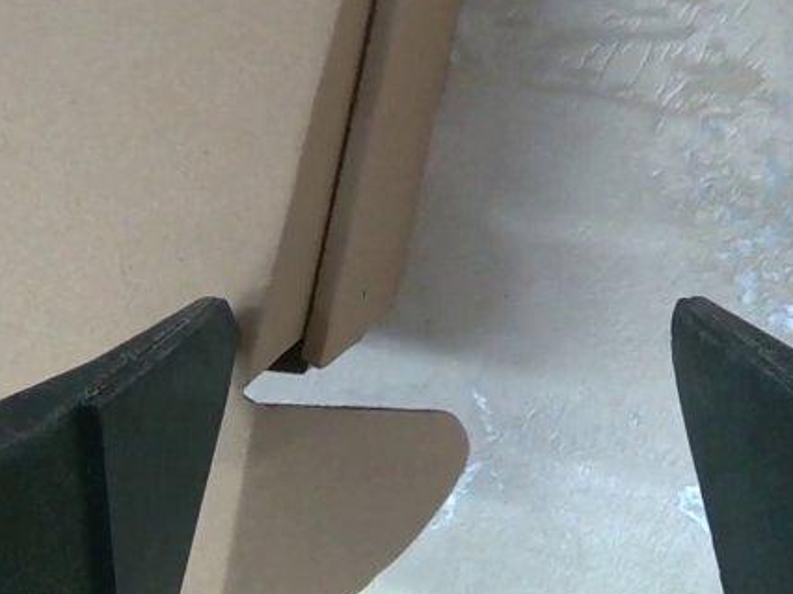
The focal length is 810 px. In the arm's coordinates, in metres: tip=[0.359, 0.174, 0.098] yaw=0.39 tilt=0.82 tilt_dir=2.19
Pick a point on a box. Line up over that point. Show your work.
Box: pixel (58, 2)
Where the gripper would land: (523, 253)
Offset right in the picture ≈ -0.087 m
Offset up in the picture ≈ 0.061 m
Picture right, in the arm's axes = (cos(yaw), sin(yaw)) = (cos(0.39), sin(0.39)) = (0.925, 0.380)
Picture up, in the arm's axes = (-sin(yaw), cos(yaw)) = (-0.380, 0.925)
Move = offset right · picture right + offset up · picture up = -0.087 · (0.925, 0.380) + 0.061 · (-0.380, 0.925) = (-0.104, 0.023) m
Target = tip + move = (0.359, 0.174) + (-0.104, 0.023) = (0.255, 0.197) m
Distance to move = √((-0.104)² + 0.023²) = 0.107 m
Lined up before moving (within 0.02 m)? 0.107 ≥ 0.02, so no
